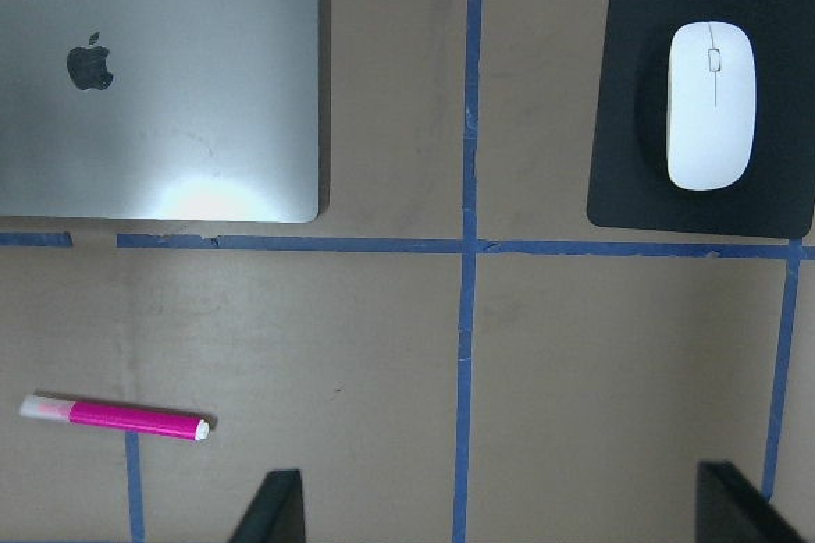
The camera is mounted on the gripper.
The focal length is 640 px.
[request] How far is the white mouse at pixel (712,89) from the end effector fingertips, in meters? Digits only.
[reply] 0.348
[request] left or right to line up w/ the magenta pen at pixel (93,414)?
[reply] left
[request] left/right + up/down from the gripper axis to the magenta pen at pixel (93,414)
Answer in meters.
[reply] left by 0.270, down by 0.092
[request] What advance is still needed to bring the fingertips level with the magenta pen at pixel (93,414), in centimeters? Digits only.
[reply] 30.0
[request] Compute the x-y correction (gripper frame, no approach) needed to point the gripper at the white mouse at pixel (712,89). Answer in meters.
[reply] right by 0.161, up by 0.136
